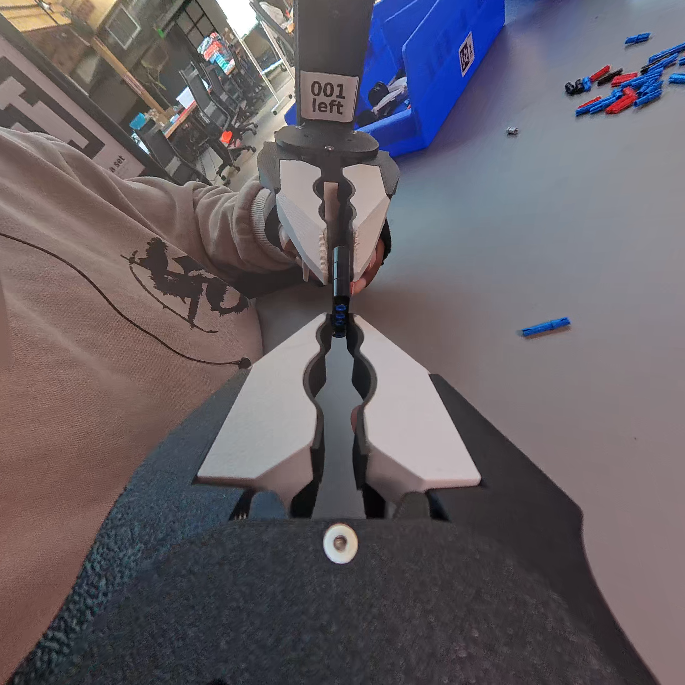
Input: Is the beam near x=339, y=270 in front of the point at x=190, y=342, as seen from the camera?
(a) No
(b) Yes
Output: (b)
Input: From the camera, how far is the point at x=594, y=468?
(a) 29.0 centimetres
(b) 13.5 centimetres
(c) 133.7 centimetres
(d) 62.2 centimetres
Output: (b)
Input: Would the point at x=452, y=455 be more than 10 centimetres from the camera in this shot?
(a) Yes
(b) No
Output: (b)
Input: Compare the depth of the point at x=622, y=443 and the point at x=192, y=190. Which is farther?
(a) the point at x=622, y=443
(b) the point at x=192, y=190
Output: (b)
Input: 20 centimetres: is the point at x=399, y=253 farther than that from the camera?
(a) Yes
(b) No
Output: (a)
